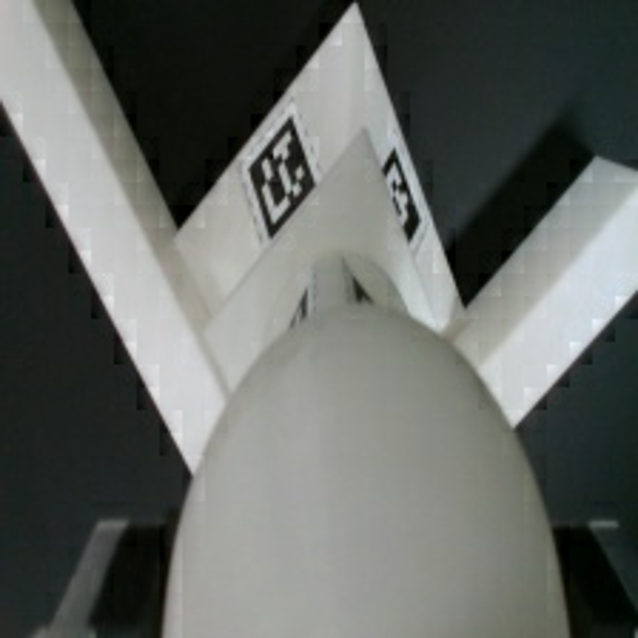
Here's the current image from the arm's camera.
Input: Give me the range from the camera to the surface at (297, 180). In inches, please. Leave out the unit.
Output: 6.5
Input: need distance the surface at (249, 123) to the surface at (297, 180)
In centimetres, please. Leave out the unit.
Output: 2.8
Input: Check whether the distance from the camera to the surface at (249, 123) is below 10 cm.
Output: No
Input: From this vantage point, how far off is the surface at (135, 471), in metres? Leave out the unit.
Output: 0.200
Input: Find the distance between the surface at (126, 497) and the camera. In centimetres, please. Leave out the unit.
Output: 20.2
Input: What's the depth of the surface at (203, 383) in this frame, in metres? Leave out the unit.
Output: 0.161
